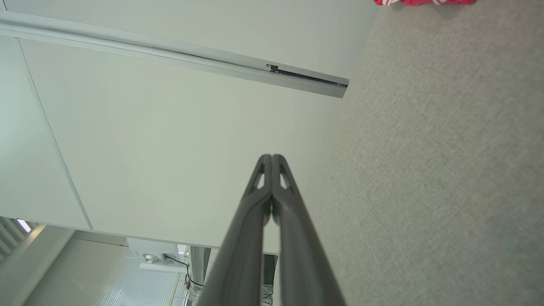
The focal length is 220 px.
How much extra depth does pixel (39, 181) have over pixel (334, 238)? ~63.1 centimeters.
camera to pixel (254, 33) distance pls ~58.0 centimeters.
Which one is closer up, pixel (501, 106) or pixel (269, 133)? Pixel (501, 106).
